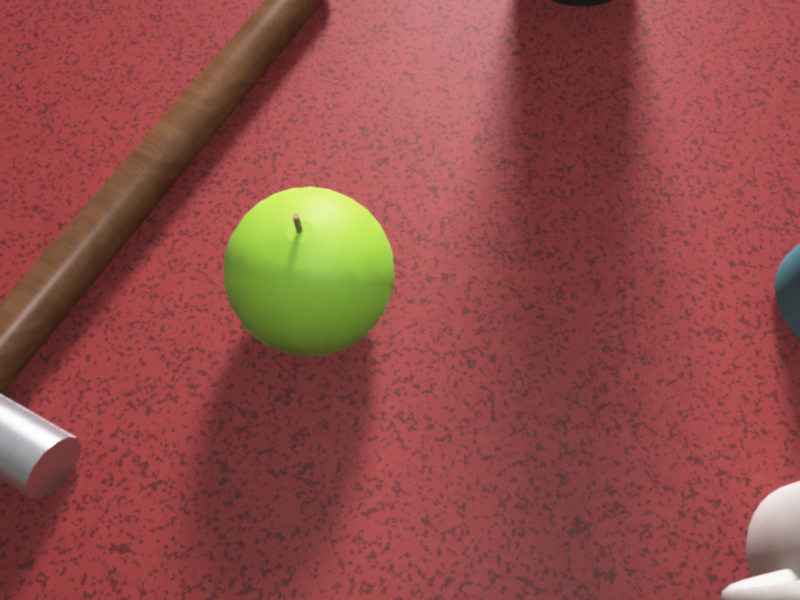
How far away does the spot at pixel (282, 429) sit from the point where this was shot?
I'd estimate 277 mm.
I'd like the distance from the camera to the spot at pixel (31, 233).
320 mm, roughly.
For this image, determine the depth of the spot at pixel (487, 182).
334 mm, roughly.
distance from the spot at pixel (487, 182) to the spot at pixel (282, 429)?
About 162 mm, straight-line.
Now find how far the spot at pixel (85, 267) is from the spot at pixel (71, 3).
I'd say 206 mm.
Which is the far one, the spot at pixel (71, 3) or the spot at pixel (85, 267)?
That would be the spot at pixel (71, 3).
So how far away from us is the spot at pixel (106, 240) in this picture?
Somewhere near 296 mm.
